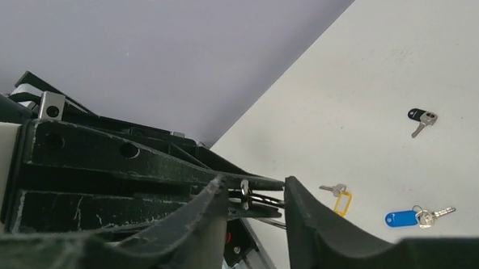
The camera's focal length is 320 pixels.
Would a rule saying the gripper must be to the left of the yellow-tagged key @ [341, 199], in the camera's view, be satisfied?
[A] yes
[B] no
[A] yes
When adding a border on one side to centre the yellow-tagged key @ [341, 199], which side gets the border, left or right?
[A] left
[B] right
[B] right
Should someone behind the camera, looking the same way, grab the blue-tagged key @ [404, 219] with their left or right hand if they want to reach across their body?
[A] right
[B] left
[B] left
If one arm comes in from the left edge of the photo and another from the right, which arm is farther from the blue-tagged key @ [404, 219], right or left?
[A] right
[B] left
[B] left
